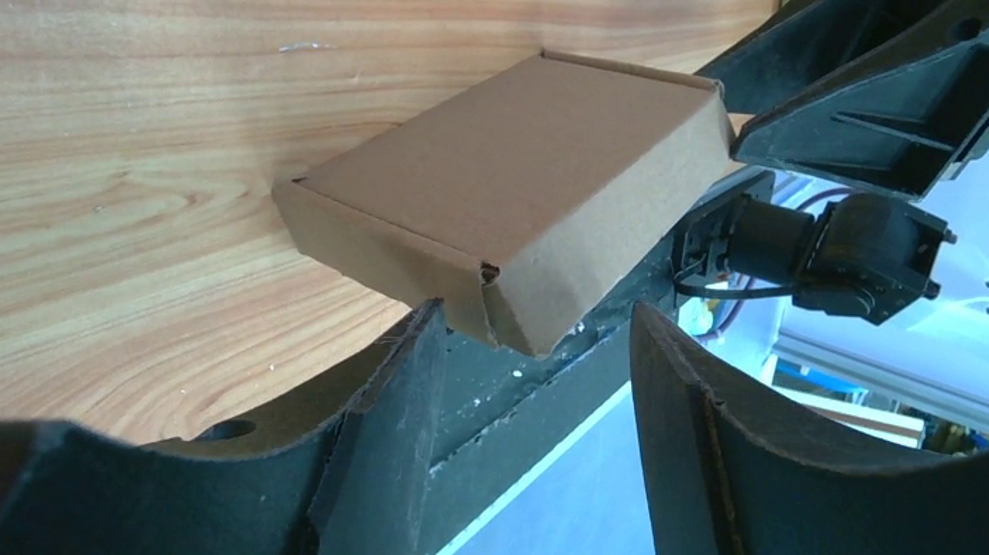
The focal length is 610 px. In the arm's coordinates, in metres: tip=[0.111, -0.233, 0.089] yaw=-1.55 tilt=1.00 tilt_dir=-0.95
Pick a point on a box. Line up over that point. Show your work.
Box: pixel (495, 210)
Spot straight below the gripper: (536, 309)
Gap right in the picture ≈ 0.007 m (measured parallel to the ground, though from here the point appears left of the landing spot)
Gap up in the picture ≈ 0.019 m
Picture right, in the arm's axes = (cos(yaw), sin(yaw)) = (cos(-1.55), sin(-1.55)) = (0.021, -1.000)
Picture up, in the arm's axes = (-sin(yaw), cos(yaw)) = (1.000, 0.021)
Move = gap right * picture right + gap up * picture up = 0.007 * (0.021, -1.000) + 0.019 * (1.000, 0.021) = (0.019, -0.007) m
New position = tip + move = (0.111, -0.233) + (0.019, -0.007) = (0.130, -0.240) m
Distance to move = sqrt(0.019^2 + (-0.007)^2) = 0.02025 m
Lined up already (within 0.02 m)? 0.02025 >= 0.02, so no
